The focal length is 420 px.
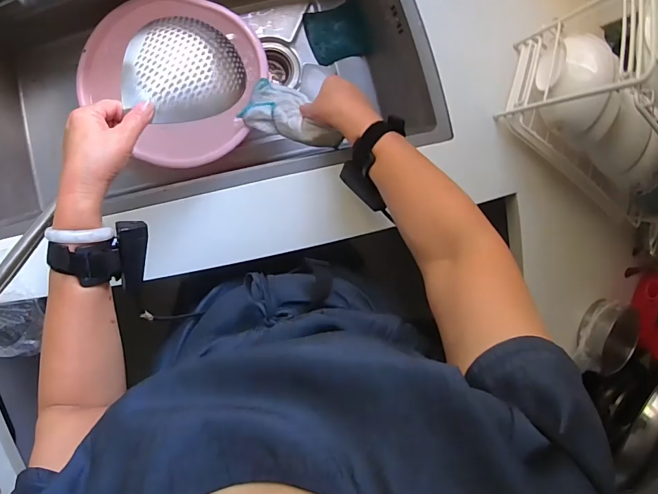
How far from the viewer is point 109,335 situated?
13.56 inches

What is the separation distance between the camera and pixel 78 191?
309 mm

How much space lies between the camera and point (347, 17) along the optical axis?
71.6 centimetres

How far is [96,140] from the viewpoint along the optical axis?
31.7cm

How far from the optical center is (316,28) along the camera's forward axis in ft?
2.378

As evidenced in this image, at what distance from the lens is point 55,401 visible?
0.303m

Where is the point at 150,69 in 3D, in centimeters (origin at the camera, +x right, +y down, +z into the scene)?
(-17.7, -18.3, 37.9)

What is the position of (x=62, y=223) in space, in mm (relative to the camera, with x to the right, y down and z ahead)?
(-224, -16, 308)

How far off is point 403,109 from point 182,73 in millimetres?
369

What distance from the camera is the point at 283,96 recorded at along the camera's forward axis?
0.626 meters

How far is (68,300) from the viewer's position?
1.017ft

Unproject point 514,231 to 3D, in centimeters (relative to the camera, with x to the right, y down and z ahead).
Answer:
(31.8, -1.6, 66.5)

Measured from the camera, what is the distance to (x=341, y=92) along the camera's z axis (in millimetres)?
506
